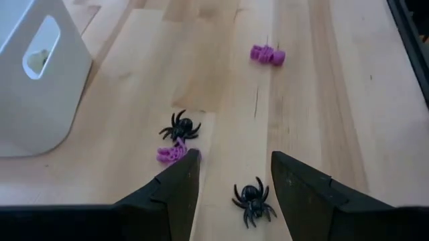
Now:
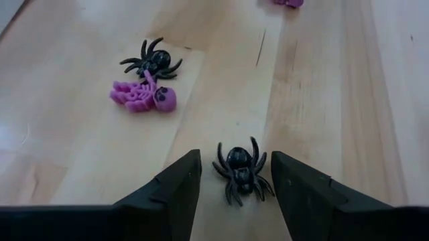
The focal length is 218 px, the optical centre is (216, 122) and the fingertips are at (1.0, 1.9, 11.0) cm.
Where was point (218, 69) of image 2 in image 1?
[227, 125]
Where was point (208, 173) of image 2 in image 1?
[230, 206]
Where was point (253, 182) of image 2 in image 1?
[262, 208]
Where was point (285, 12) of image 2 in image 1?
[271, 70]
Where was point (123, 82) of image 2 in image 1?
[164, 148]
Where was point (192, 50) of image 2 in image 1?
[206, 112]
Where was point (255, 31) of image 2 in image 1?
[250, 88]
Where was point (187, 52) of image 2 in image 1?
[202, 114]
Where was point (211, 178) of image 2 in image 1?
[232, 209]
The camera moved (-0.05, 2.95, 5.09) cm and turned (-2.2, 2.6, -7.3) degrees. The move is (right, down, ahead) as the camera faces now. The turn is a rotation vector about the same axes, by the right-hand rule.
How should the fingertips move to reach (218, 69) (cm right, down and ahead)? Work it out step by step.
Same point in image 1: (227, 125)
Lens distortion: small
With the camera's turn undone = (227, 125) rotated by (2.2, -2.6, 7.3) degrees = (217, 117)
Disparity in y = 117 - 69 = 48 px
Pixels from centre = 117 - 122 = -5 px
Depth = (focal length * move down - pixels from centre * move ahead) / disparity = (218 * 2.95 - (-5) * 5.09) / 48 = (643.1 - (-25.45)) / 48 = 668.55 / 48 = 13.9 cm
Right of the camera = (x - centre x) * depth / focal length = (218 - 216) * 13.9 / 218 = 0.1 cm
Down from the camera = (y - centre y) * depth / focal length = (69 - 122) * 13.9 / 218 = -3.4 cm
Offset = (right, down, depth) - fingertips = (0.1, -3.4, 13.9) - (1.0, 1.9, 11.0) = (-0.9, -5.3, 2.9) cm
Is that point where the fingertips would close? no
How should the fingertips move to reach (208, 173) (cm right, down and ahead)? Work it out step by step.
Same point in image 1: (230, 206)
Lens distortion: small
With the camera's turn undone = (230, 206) rotated by (2.2, -2.6, 7.3) degrees = (210, 197)
Disparity in y = 197 - 173 = 24 px
Pixels from centre = 197 - 122 = 75 px
Depth = (focal length * move down - pixels from centre * move ahead) / disparity = (218 * 2.95 - 75 * 5.09) / 24 = (643.1 - 381.75) / 24 = 261.35 / 24 = 10.9 cm
Right of the camera = (x - centre x) * depth / focal length = (208 - 216) * 10.9 / 218 = -0.4 cm
Down from the camera = (y - centre y) * depth / focal length = (173 - 122) * 10.9 / 218 = 2.5 cm
Offset = (right, down, depth) - fingertips = (-0.4, 2.5, 10.9) - (1.0, 1.9, 11.0) = (-1.4, 0.6, -0.1) cm
Is that point where the fingertips would close? yes
